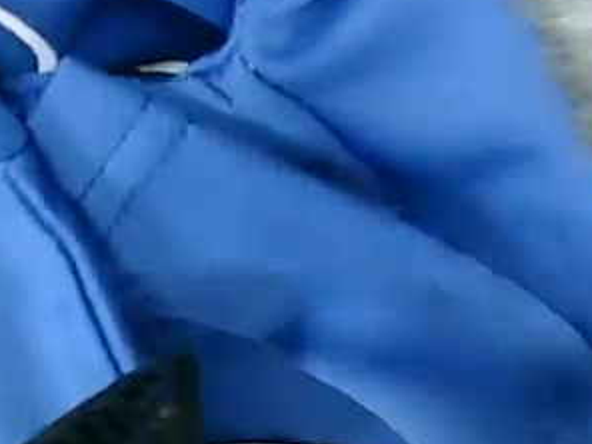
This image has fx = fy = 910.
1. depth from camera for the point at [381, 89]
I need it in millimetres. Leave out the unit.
139
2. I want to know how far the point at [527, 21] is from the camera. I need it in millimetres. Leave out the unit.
137
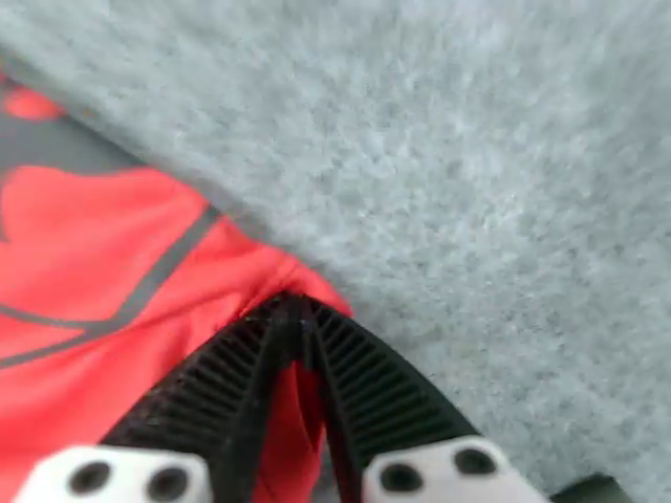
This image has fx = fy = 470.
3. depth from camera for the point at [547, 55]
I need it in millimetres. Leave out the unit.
107
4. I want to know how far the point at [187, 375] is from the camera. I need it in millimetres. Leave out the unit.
96
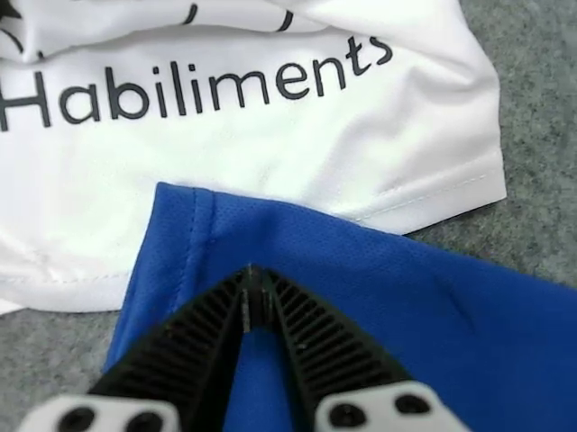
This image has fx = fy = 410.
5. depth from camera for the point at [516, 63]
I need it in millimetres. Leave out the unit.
155
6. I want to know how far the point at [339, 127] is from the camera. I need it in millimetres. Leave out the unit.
146
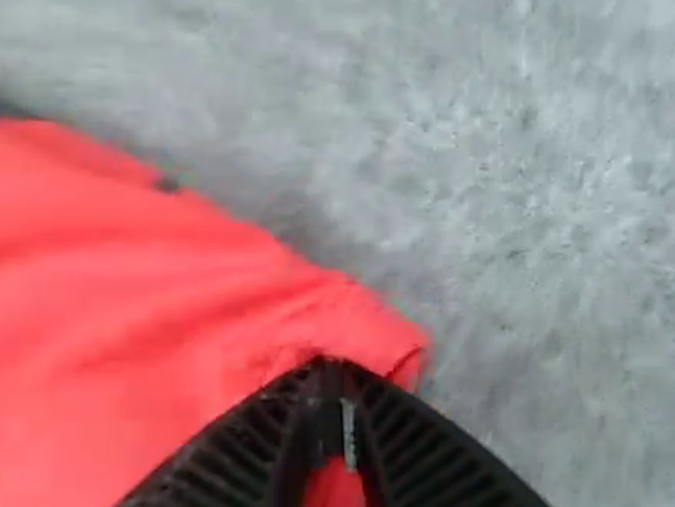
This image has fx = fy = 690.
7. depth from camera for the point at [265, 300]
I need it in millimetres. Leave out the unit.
130
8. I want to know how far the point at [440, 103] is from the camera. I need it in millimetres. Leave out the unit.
128
